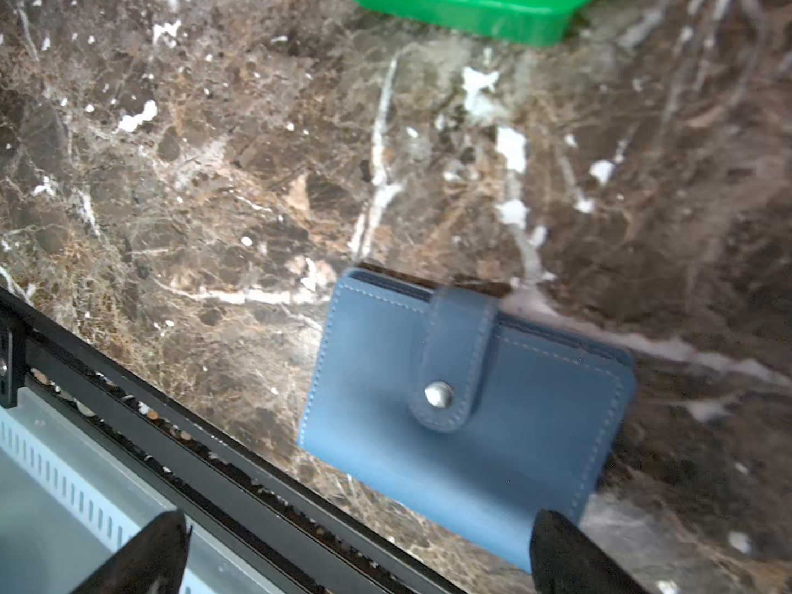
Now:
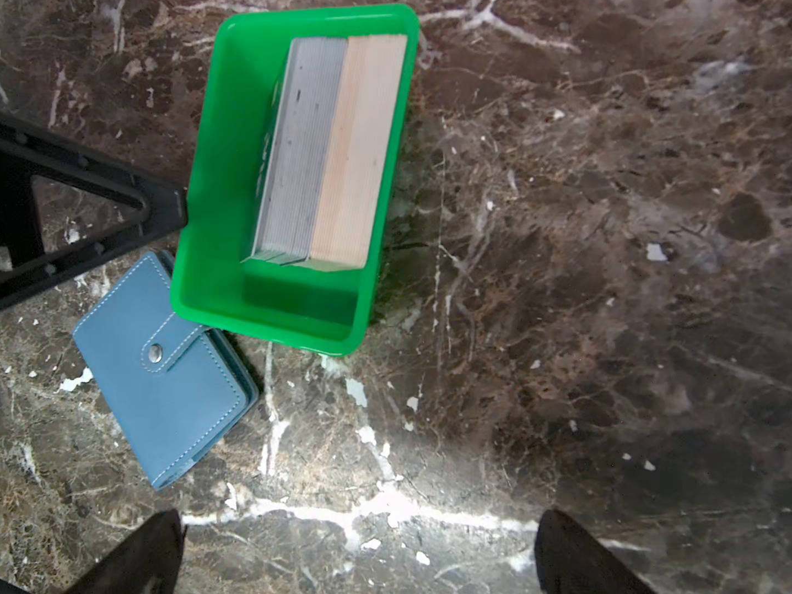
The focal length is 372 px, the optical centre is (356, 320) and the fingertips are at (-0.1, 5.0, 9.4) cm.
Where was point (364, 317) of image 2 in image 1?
out of view
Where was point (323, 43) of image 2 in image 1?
out of view
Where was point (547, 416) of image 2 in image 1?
out of view
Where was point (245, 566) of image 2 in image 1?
[316, 356]
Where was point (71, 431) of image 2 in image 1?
[131, 181]
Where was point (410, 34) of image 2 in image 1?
out of view
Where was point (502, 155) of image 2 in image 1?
out of view
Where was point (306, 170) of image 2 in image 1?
out of view
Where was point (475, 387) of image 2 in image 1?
[725, 150]
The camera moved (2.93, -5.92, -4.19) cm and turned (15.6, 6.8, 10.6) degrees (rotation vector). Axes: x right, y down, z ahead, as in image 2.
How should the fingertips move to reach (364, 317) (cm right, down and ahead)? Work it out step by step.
Same point in image 1: out of view, so can't triangulate
Estimated depth ≈ 14.4 cm
Right of the camera = (x - centre x) · depth / focal length = (364 - 356) · 14.4 / 372 = 0.3 cm
Down from the camera = (y - centre y) · depth / focal length = (317 - 320) · 14.4 / 372 = -0.1 cm
Offset = (right, down, depth) - fingertips = (0.3, -0.1, 14.4) - (-0.1, 5.0, 9.4) = (0.4, -5.1, 5.0) cm
Between the fingers? no
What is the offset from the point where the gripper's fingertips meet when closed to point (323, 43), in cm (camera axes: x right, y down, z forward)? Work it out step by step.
Same point in image 1: out of view, so can't triangulate
Estimated depth ≈ 15.2 cm
Right of the camera ≈ -1.4 cm
Down from the camera ≈ -10.7 cm
Offset = (right, down, depth) - fingertips = (-1.4, -10.7, 15.2) - (-0.1, 5.0, 9.4) = (-1.3, -15.7, 5.8) cm
Between the fingers? no
